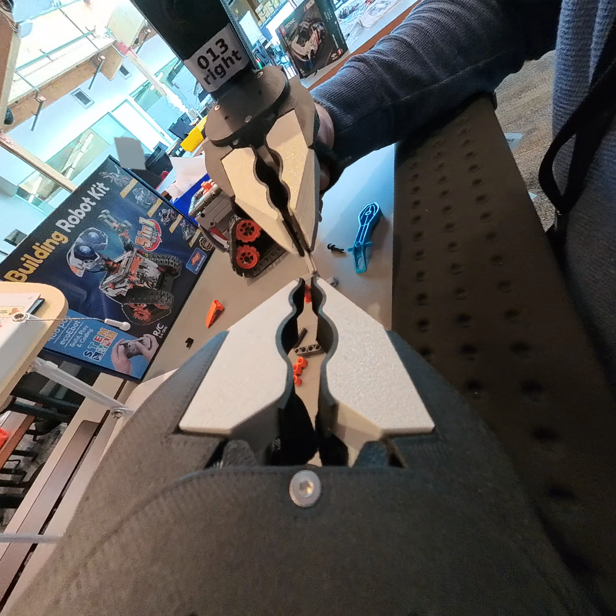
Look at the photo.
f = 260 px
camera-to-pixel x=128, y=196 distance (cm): 45.6
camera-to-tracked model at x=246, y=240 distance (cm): 37.1
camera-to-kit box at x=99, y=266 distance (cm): 41.2
